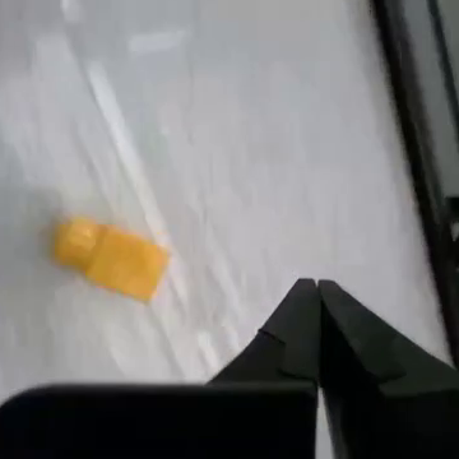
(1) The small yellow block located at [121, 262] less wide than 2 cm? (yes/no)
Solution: no
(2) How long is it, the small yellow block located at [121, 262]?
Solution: 5.9 cm
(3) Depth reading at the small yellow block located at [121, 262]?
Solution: 22.5 cm
